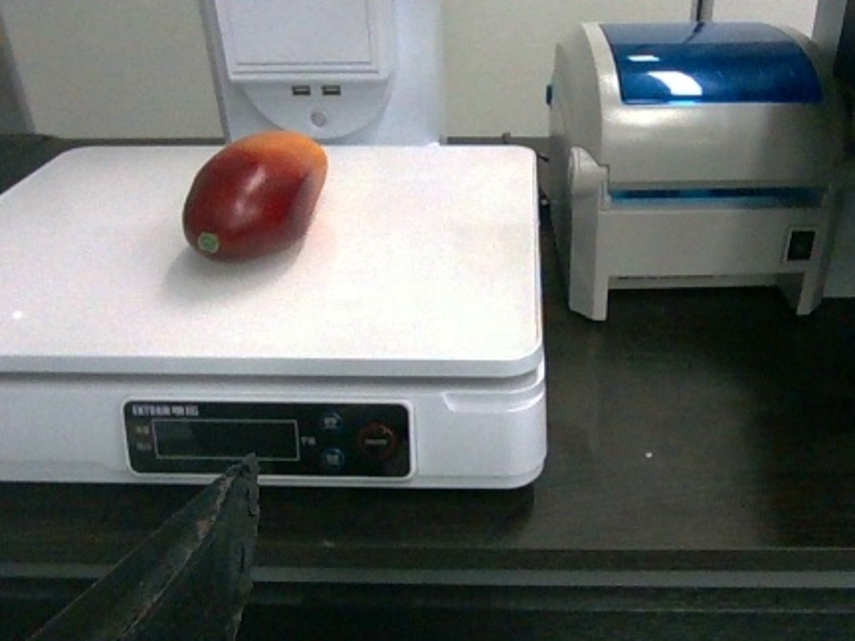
1. The white-and-blue label printer is on the left or the right of the end effector?
Right
2. Advance the TCP 30 cm along its approach direction: would it remain short of the white-and-blue label printer? Return a boolean.
True
